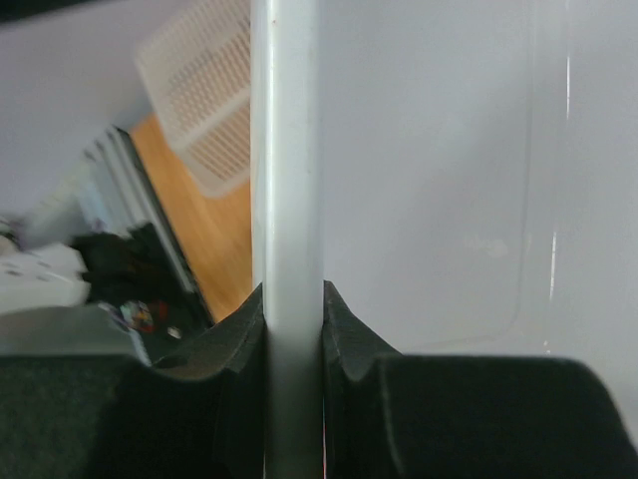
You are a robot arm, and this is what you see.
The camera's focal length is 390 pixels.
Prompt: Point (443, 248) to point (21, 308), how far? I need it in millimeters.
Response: 488 millimeters

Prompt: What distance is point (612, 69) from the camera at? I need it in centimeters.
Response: 42.8 centimeters

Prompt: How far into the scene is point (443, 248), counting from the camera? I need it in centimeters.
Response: 46.9 centimeters

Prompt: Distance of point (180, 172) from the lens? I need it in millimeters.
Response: 667 millimeters

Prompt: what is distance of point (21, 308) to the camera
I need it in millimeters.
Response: 427 millimeters

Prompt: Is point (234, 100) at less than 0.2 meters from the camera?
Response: no

